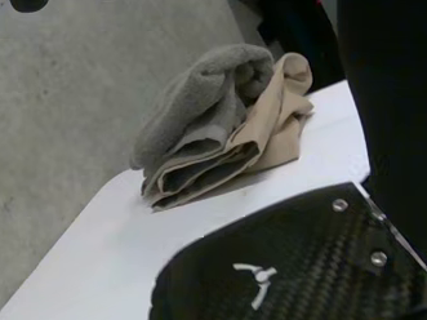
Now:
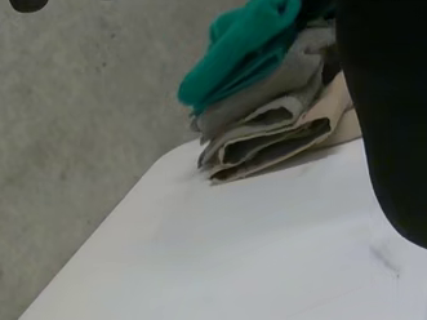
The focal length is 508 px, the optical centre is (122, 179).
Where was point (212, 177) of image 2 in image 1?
[154, 205]
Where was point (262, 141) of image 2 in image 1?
[198, 168]
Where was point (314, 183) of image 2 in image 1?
[250, 207]
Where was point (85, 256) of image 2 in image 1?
[30, 288]
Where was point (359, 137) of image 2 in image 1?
[292, 160]
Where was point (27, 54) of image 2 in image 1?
out of view
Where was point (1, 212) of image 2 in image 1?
out of view
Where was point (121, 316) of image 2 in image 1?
out of view
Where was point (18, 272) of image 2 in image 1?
out of view
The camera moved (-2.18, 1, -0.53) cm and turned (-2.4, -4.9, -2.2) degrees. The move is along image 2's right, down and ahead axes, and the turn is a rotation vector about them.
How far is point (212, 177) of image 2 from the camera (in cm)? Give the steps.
Match in image 1: (154, 205)
Lens distortion: small
With the camera's turn undone = (154, 205) rotated by (2.4, 4.9, 2.2) degrees = (197, 186)
Shift in x = 197 − 212 = -15 px
Pixels from centre = 197 − 122 = 75 px
Depth = (focal length × move right − pixels from centre × move ahead) / shift = (508 × (-2.18) − 75 × (-0.53)) / (-15) = (-1107.44 − (-39.75)) / (-15) = -1067.69 / (-15) = 71.2 cm
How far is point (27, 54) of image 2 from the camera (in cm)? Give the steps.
Match in image 1: out of view, so can't triangulate
Depth by eye ≈ 84.8 cm
